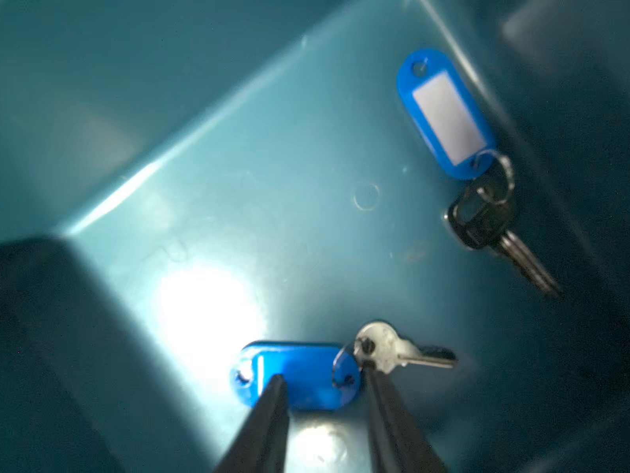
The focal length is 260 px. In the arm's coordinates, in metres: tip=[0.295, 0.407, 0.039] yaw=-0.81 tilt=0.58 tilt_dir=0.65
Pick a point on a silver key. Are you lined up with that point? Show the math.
Silver key: pixel (390, 347)
Spot straight below the gripper: (327, 390)
Error right in the image ~ 0.024 m
Error up in the image ~ 0.013 m
Image right, in the arm's axes = (cos(yaw), sin(yaw)) = (cos(-0.81), sin(-0.81)) = (0.689, -0.724)
Image up, in the arm's axes = (-sin(yaw), cos(yaw)) = (0.724, 0.689)
Move = error right * image right + error up * image up = 0.024 * (0.689, -0.724) + 0.013 * (0.724, 0.689) = (0.026, -0.008) m
New position = tip + move = (0.295, 0.407) + (0.026, -0.008) = (0.321, 0.399) m
Length of the move = sqrt(0.026**2 + (-0.008)**2) = 0.027 m
Lined up (within 0.02 m)? 0.027 >= 0.02, so no
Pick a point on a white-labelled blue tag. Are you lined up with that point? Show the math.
White-labelled blue tag: pixel (445, 115)
Spot straight below the gripper: (327, 390)
Error right in the image ~ 0.043 m
Error up in the image ~ 0.094 m
Image right, in the arm's axes = (cos(yaw), sin(yaw)) = (cos(-0.81), sin(-0.81)) = (0.689, -0.724)
Image up, in the arm's axes = (-sin(yaw), cos(yaw)) = (0.724, 0.689)
Move = error right * image right + error up * image up = 0.043 * (0.689, -0.724) + 0.094 * (0.724, 0.689) = (0.098, 0.034) m
New position = tip + move = (0.295, 0.407) + (0.098, 0.034) = (0.393, 0.441) m
Length of the move = sqrt(0.098**2 + 0.034**2) = 0.104 m
Lined up (within 0.02 m)? 0.104 >= 0.02, so no
